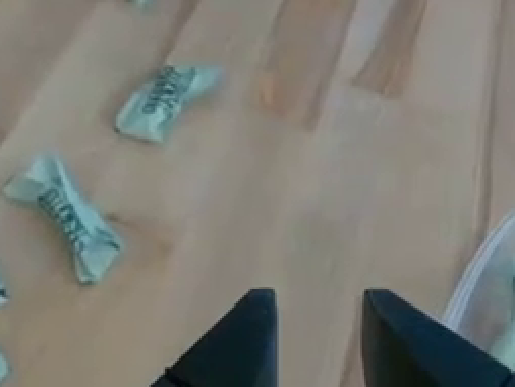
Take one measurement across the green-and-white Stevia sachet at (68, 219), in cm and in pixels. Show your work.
Physical span ≈ 5.4 cm
Edges: (26, 169), (109, 267)
Apparent span = sqrt((109 - 26)^2 + (267 - 169)^2) = 128 px
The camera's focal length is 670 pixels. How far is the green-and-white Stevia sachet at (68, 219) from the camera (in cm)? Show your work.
Depth = focal length * physical span / apparent span = 670 * 5.4 / 128 = 28.3 cm
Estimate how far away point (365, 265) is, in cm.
31.8
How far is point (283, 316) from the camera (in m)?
0.293
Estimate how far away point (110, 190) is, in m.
0.300
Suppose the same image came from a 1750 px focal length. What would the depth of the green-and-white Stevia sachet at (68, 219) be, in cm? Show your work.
Depth = focal length * physical span / apparent span = 1750 * 5.4 / 128 = 73.8 cm
